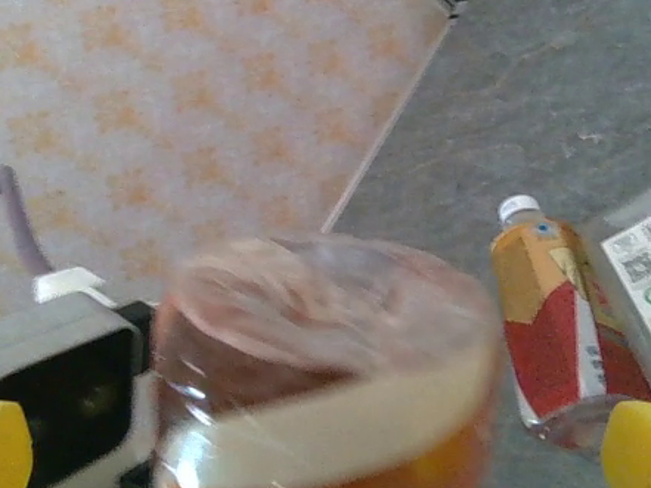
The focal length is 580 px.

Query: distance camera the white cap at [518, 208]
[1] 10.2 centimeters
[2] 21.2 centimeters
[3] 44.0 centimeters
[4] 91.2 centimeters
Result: 3
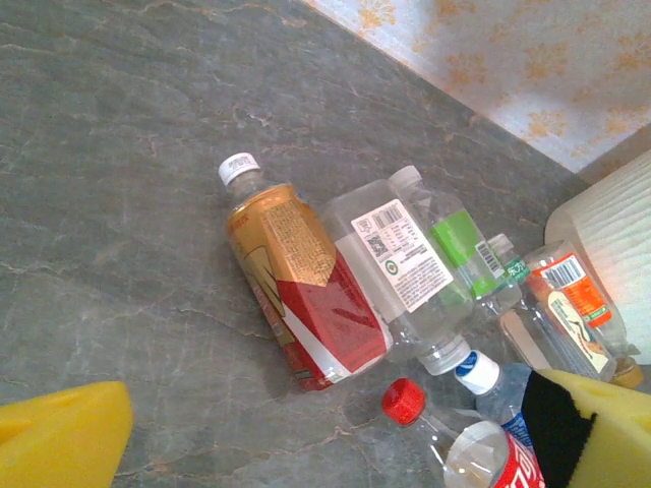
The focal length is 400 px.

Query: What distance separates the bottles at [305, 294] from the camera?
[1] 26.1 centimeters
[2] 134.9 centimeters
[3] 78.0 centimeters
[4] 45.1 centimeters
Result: 1
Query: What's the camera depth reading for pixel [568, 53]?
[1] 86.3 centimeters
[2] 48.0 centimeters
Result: 2
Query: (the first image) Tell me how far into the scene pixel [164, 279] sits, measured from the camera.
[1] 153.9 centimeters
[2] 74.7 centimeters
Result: 2
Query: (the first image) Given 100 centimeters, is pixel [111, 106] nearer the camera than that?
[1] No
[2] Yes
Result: 2
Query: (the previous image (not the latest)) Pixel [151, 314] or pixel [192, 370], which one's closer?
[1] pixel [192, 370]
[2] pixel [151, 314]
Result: 1
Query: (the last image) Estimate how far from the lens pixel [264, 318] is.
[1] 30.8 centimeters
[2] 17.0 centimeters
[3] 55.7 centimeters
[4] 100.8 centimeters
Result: 1
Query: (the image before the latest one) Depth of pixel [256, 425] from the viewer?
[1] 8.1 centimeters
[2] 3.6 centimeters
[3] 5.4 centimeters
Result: 1
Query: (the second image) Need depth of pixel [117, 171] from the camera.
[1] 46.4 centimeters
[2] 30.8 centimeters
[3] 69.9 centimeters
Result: 2
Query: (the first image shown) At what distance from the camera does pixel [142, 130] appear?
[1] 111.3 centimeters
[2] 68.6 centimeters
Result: 2
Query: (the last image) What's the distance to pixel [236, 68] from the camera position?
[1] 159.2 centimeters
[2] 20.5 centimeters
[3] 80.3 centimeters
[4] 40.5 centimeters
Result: 4
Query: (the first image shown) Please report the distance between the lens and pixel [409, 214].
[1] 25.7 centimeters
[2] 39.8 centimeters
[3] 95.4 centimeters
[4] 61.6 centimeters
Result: 4
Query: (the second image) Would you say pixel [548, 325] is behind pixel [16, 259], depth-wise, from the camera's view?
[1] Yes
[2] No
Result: 1
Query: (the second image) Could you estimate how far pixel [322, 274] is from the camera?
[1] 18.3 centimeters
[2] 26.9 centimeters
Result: 2
